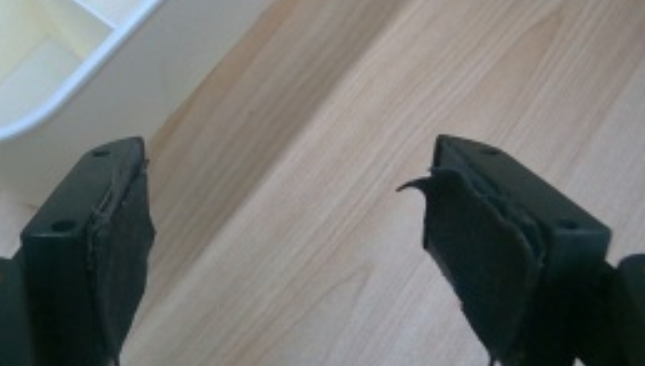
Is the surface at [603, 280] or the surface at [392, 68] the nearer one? surface at [603, 280]
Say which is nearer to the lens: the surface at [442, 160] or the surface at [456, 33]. surface at [442, 160]
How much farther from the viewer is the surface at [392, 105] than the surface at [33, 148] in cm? 9.7
